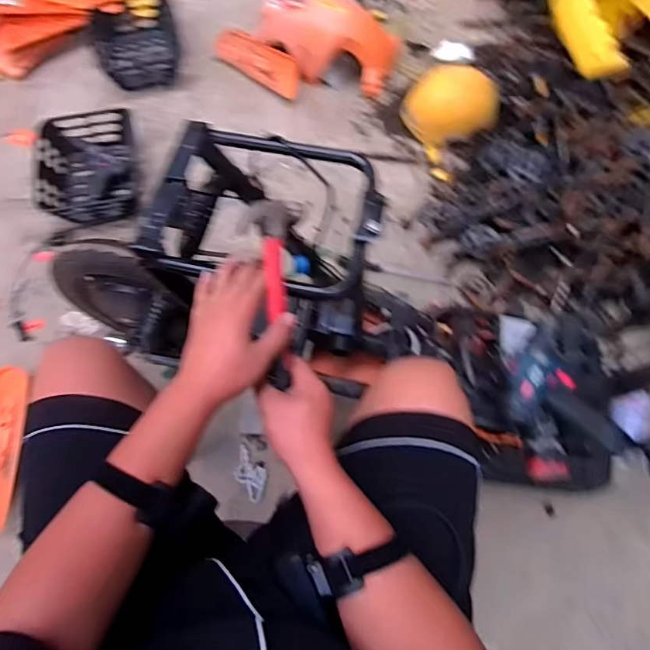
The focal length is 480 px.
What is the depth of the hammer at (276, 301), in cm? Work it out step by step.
Edges: (277, 200), (269, 381)
Real span across the line of sight ≈ 20.3 cm
Span in pixels = sqrt((277 - 269)^2 + (381 - 200)^2) = 181 px
Distance from the camera = focal length * real span / span in pixels = 480 * 20.3 / 181 = 53.8 cm
